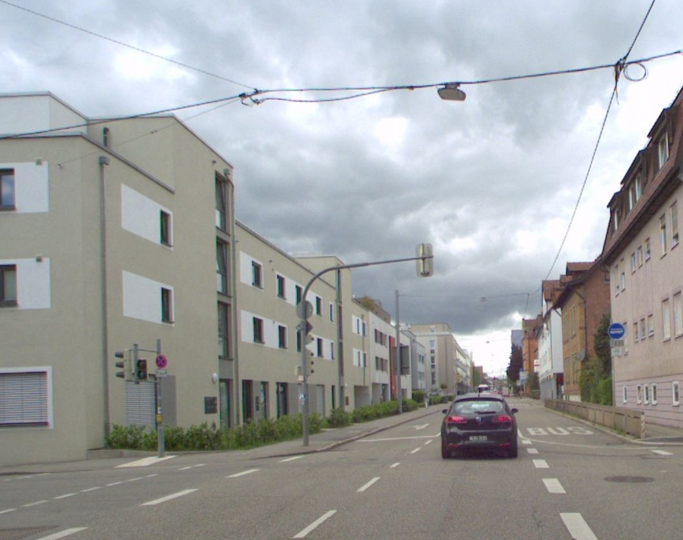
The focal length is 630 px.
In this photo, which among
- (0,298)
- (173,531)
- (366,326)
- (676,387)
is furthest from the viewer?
(366,326)

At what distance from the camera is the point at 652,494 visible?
7.80 m

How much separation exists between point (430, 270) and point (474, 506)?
41.3 ft

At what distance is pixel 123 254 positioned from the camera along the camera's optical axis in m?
23.3

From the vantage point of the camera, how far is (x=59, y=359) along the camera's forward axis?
20.7 m

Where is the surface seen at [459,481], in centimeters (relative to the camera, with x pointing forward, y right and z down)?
(986, 193, 342)

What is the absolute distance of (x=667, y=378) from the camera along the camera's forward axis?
19.2 meters

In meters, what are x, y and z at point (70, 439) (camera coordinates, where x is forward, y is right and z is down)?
(20.19, -7.72, 5.05)

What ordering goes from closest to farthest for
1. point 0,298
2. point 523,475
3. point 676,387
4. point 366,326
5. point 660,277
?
point 523,475 → point 676,387 → point 660,277 → point 0,298 → point 366,326

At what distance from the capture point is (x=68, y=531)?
837cm

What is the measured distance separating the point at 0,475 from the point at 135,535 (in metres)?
12.5

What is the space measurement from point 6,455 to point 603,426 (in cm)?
1946

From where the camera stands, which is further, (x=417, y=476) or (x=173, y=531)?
(x=417, y=476)

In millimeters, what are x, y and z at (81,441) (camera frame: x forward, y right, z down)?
(20085, -7387, 5092)

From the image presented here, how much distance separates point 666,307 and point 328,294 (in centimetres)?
3059

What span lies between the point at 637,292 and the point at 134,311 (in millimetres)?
18623

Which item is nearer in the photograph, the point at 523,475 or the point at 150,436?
the point at 523,475

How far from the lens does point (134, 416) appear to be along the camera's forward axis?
75.1 ft

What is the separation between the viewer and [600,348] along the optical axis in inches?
1340

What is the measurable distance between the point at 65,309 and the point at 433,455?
40.6 feet

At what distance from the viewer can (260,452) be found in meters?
18.1

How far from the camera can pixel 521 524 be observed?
6.43 m

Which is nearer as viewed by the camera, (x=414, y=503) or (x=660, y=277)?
(x=414, y=503)
